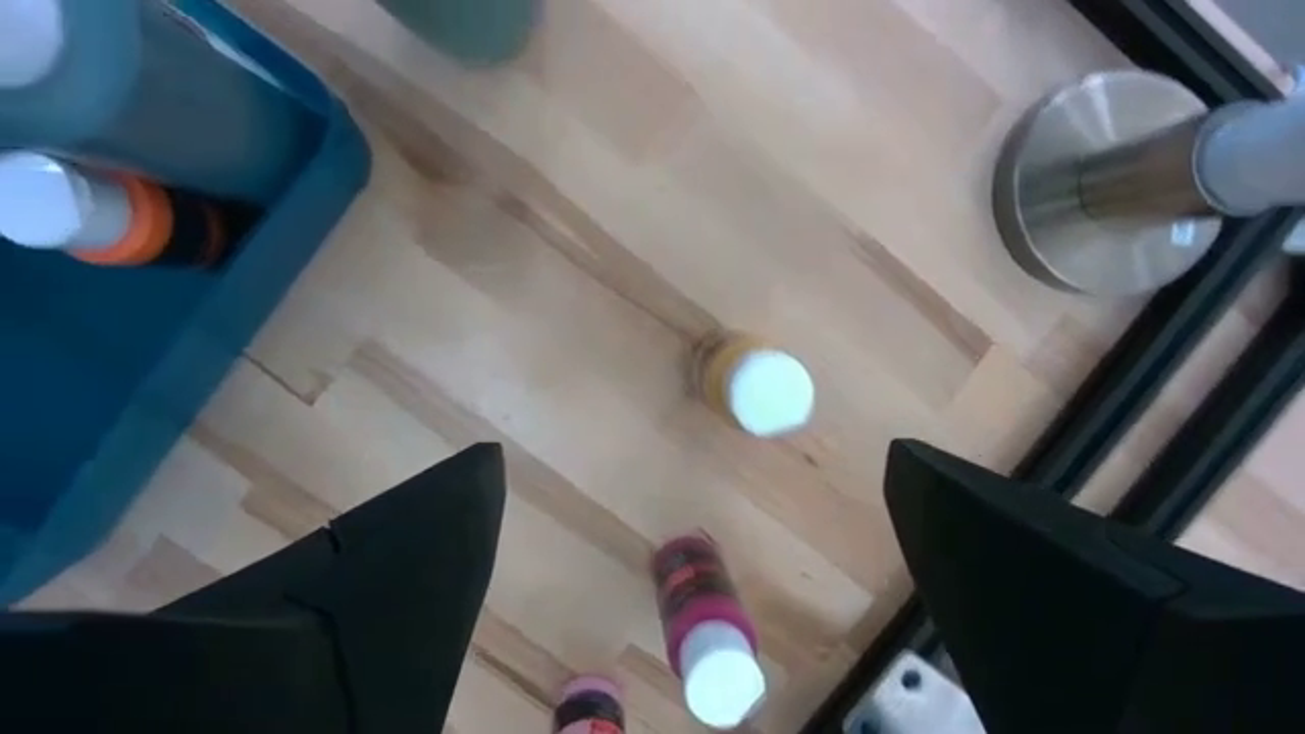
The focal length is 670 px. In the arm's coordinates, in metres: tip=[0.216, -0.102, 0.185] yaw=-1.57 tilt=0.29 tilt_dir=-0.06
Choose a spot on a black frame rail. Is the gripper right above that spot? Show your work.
Black frame rail: at (1171, 47)
Spot straight below the gripper: (666, 371)
Error right in the picture: about 0.223 m
Error up in the picture: about 0.145 m
Picture right, in the arm's axes = (cos(yaw), sin(yaw)) = (cos(-1.57), sin(-1.57)) = (0.001, -1.000)
Picture up, in the arm's axes = (-sin(yaw), cos(yaw)) = (1.000, 0.001)
Move = error right * picture right + error up * picture up = 0.223 * (0.001, -1.000) + 0.145 * (1.000, 0.001) = (0.145, -0.223) m
Target = tip + move = (0.216, -0.102) + (0.145, -0.223) = (0.361, -0.325) m
Length of the move = sqrt(0.145^2 + (-0.223)^2) = 0.266 m
Lined up (within 0.02 m)? 0.266 >= 0.02, so no
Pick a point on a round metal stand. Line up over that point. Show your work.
Round metal stand: at (1104, 233)
Spot straight below the gripper: (666, 371)
Error right in the picture: about 0.195 m
Error up in the picture: about 0.063 m
Picture right, in the arm's axes = (cos(yaw), sin(yaw)) = (cos(-1.57), sin(-1.57)) = (0.001, -1.000)
Picture up, in the arm's axes = (-sin(yaw), cos(yaw)) = (1.000, 0.001)
Move = error right * picture right + error up * picture up = 0.195 * (0.001, -1.000) + 0.063 * (1.000, 0.001) = (0.063, -0.195) m
Target = tip + move = (0.216, -0.102) + (0.063, -0.195) = (0.279, -0.297) m
Length of the move = sqrt(0.063^2 + (-0.195)^2) = 0.205 m
Already lined up (within 0.02 m)? 0.205 >= 0.02, so no
